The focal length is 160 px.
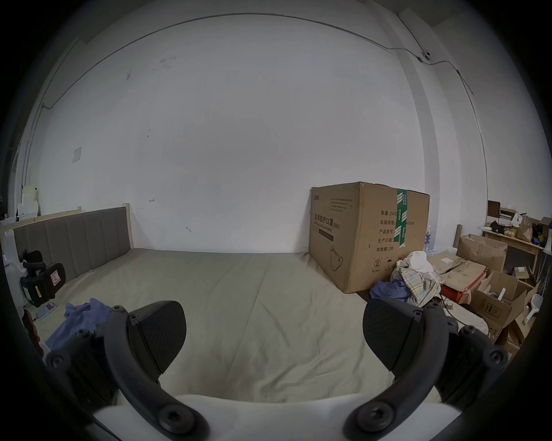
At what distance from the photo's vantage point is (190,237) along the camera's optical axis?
3.722 feet

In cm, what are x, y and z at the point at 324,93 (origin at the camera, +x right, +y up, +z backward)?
(41.1, 108.4, -107.5)

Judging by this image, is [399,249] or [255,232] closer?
[399,249]

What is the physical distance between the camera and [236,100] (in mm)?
1019

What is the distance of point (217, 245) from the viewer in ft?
3.835

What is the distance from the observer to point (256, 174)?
1.133 m

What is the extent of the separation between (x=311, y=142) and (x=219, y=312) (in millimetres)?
1223

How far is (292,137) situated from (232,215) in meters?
0.732

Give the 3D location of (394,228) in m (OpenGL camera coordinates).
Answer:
(0.547, -0.033, -0.631)

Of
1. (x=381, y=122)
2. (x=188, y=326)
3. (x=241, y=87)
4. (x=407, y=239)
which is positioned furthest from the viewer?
(x=381, y=122)

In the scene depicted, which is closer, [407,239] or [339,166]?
[407,239]

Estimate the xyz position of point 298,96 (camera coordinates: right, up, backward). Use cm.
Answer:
(18.1, 101.1, -106.2)

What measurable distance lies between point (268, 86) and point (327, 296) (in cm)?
149.5

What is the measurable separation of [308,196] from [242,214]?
0.505 metres

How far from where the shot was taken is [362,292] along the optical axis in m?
0.648

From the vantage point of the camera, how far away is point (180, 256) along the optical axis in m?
1.010

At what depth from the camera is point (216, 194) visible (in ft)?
3.671

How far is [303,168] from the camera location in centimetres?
116.3

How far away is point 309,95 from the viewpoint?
3.503ft

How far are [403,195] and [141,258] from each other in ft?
5.249

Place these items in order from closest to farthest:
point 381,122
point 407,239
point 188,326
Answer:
point 188,326, point 407,239, point 381,122

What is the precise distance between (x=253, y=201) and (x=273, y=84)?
98.9 centimetres

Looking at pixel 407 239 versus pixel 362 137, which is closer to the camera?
pixel 407 239
